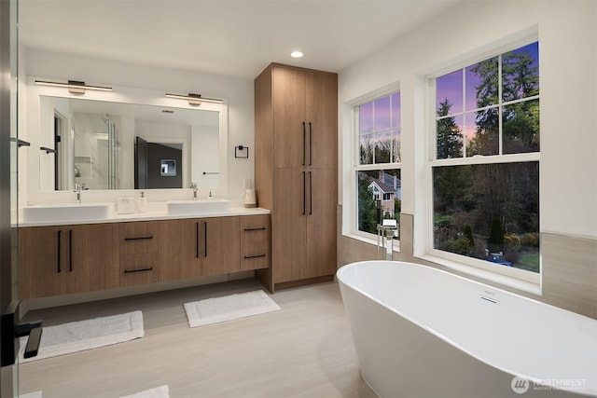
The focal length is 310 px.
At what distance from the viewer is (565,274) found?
5.66ft

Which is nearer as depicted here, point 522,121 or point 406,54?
point 522,121

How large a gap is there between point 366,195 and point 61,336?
313 cm

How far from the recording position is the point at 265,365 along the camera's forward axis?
2.13 metres

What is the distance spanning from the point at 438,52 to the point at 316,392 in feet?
8.53

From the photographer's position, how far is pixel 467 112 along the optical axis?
244 cm

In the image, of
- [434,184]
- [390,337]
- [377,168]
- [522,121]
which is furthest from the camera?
[377,168]

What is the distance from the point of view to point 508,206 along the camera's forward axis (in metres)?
2.19

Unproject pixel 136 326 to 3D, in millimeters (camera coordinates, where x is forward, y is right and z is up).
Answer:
(2688, -1397, -1103)

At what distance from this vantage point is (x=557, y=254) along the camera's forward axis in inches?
69.3

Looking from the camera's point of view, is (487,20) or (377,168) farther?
(377,168)

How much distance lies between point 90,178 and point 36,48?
1.32 meters

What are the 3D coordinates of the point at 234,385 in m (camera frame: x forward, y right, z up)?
(1.94, -0.40, -1.16)

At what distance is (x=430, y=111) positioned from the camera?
274 centimetres

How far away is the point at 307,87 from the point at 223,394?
303 centimetres

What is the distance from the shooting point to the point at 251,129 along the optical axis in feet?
13.1

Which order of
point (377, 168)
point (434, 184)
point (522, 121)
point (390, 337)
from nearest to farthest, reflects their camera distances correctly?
point (390, 337)
point (522, 121)
point (434, 184)
point (377, 168)

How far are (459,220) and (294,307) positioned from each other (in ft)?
5.67

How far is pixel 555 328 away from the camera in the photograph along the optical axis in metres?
1.55

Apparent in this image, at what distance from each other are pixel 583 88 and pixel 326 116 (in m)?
2.37

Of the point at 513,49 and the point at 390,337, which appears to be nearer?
the point at 390,337

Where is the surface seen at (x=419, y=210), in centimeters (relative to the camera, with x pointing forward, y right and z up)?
(274, 106, -10)

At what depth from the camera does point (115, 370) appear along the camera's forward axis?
2.10m
